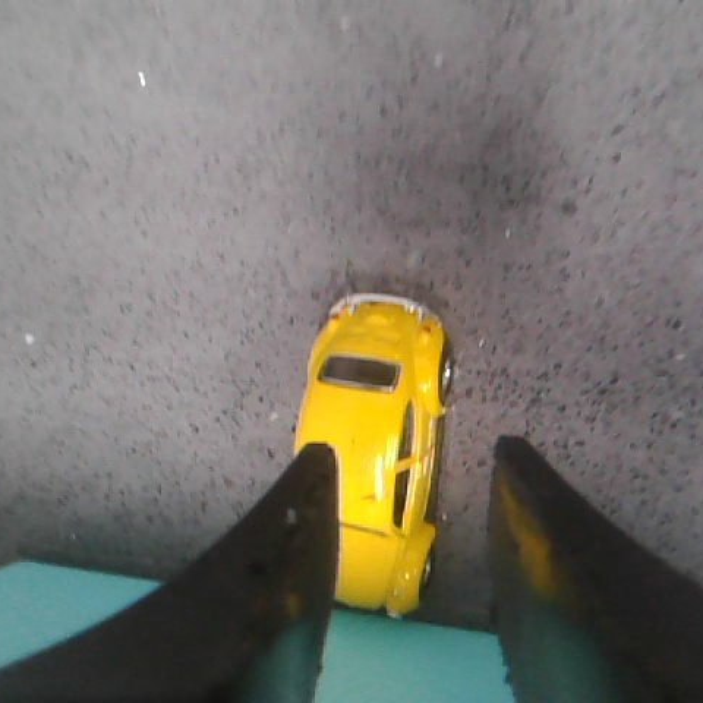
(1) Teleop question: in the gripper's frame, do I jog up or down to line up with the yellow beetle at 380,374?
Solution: down
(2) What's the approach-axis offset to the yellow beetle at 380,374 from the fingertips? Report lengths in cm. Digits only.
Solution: 10.8
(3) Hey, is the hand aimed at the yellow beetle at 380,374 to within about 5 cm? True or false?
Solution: true
